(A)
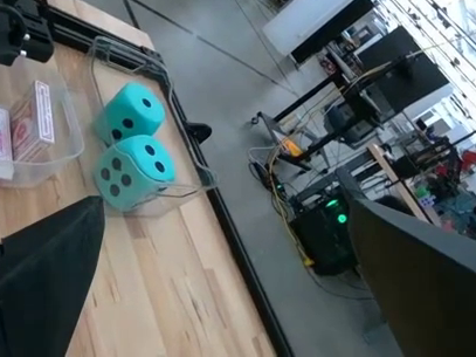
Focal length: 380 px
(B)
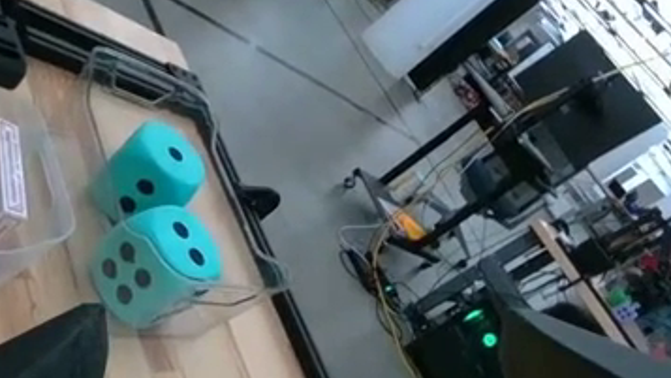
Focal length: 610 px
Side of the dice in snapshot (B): left.
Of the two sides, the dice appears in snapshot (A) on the left.
